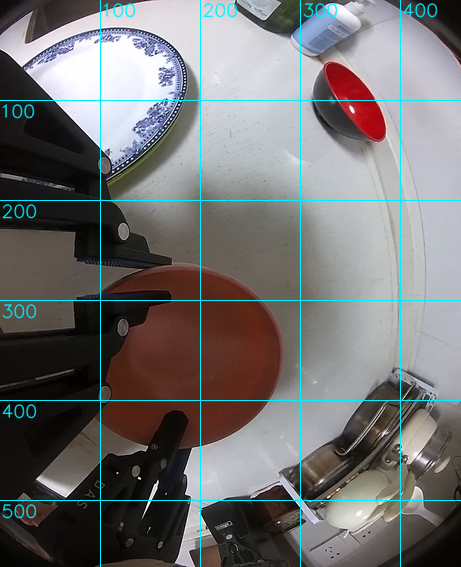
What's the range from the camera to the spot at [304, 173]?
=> Approximately 206 mm.
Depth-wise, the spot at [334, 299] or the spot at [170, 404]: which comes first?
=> The spot at [170, 404].
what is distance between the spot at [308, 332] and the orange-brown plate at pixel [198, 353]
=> Approximately 158 mm.
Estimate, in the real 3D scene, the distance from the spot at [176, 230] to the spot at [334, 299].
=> Approximately 208 mm.
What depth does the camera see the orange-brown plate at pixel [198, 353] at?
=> Approximately 146 mm.
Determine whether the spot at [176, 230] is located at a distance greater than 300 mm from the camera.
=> No.
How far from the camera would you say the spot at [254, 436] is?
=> Approximately 257 mm.
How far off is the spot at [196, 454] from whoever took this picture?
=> Approximately 230 mm.
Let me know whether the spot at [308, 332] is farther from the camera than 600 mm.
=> No.
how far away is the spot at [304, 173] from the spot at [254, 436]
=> Approximately 352 mm.
